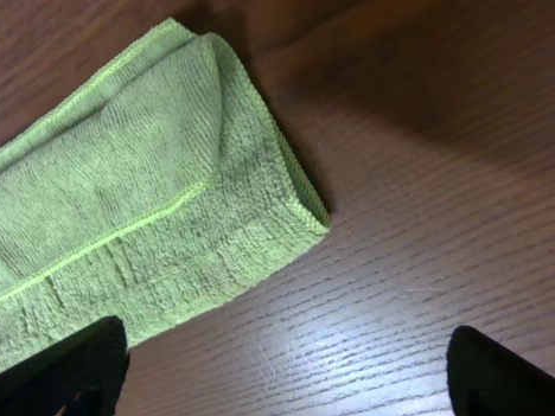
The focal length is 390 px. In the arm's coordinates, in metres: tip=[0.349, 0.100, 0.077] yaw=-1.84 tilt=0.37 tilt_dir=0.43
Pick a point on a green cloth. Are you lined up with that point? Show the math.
Green cloth: pixel (140, 208)
Where the gripper would land: (331, 259)
Offset right in the image ≈ -0.090 m
Offset up in the image ≈ 0.022 m
Image right, in the arm's axes = (cos(yaw), sin(yaw)) = (cos(-1.84), sin(-1.84)) = (-0.266, -0.964)
Image up, in the arm's axes = (-sin(yaw), cos(yaw)) = (0.964, -0.266)
Move = offset right × image right + offset up × image up = -0.090 × (-0.266, -0.964) + 0.022 × (0.964, -0.266) = (0.045, 0.081) m
New position = tip + move = (0.349, 0.100) + (0.045, 0.081) = (0.394, 0.181) m
Length of the move = √(0.045² + 0.081²) = 0.093 m
Lined up (within 0.02 m)? 0.093 ≥ 0.02, so no
